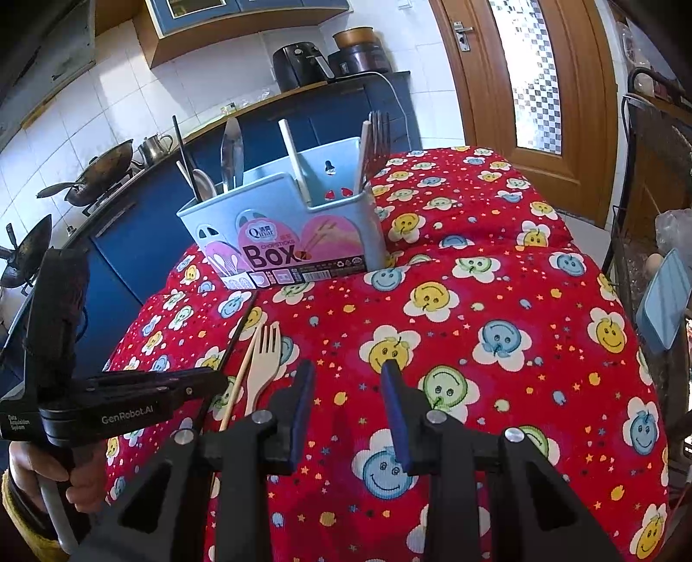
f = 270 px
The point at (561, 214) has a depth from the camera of 103.0 cm.
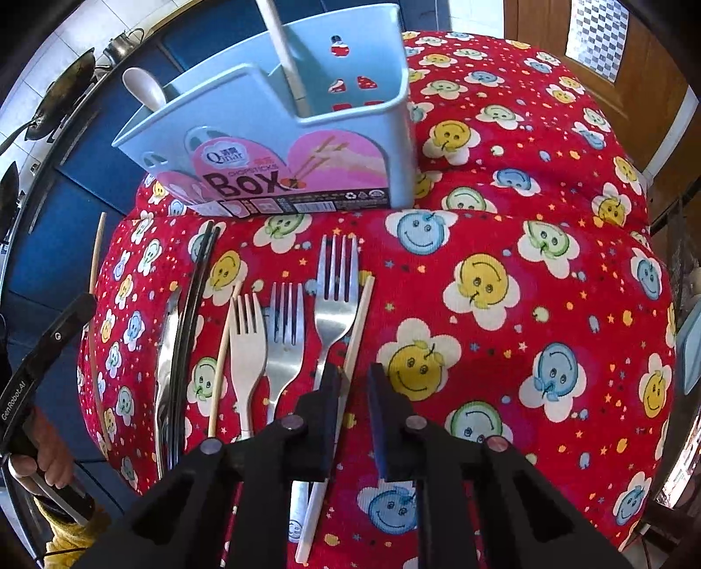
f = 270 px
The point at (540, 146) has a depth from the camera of 13.1 cm.
